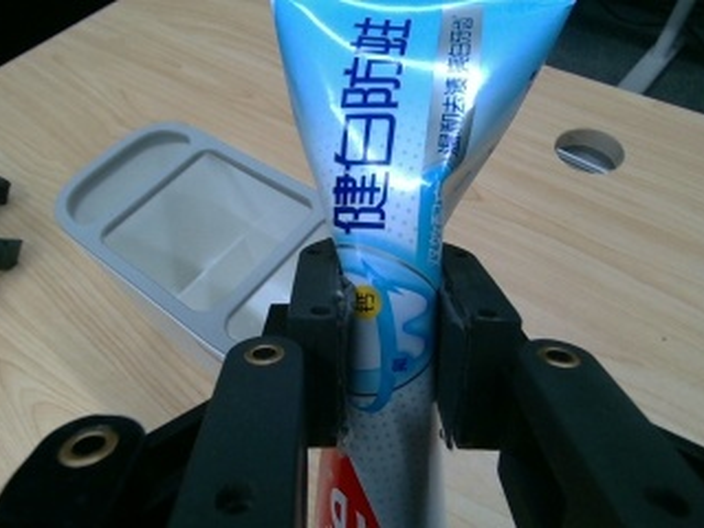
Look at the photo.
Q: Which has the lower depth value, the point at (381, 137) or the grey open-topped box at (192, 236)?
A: the point at (381, 137)
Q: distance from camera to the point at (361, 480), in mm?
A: approx. 93 millimetres
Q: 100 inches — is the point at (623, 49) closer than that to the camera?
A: yes
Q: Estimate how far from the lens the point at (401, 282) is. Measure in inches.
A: approx. 3.4 inches
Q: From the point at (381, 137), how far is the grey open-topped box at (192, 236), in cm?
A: approx. 17.0 centimetres
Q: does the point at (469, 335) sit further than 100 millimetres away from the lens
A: no
